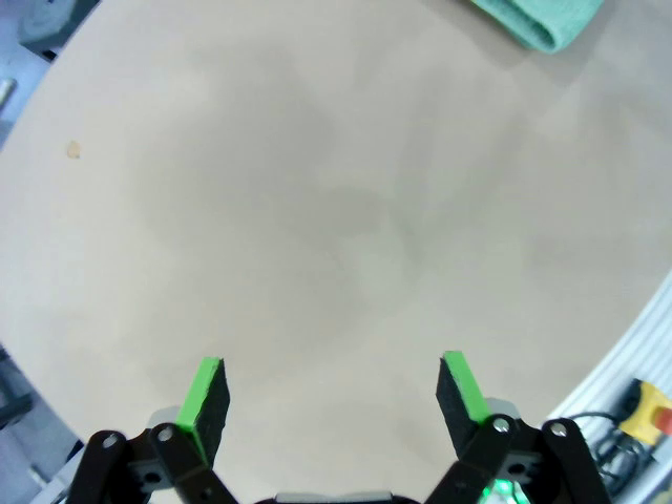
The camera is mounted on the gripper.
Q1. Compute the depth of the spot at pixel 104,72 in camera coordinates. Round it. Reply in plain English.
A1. The spot at pixel 104,72 sits about 27 cm away.

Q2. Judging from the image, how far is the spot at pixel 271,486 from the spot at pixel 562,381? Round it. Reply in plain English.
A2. Around 29 cm.

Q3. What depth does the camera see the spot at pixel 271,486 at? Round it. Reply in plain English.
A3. Estimated at 32 cm.

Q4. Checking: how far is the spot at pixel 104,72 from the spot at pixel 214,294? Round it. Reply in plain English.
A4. About 23 cm, straight-line.

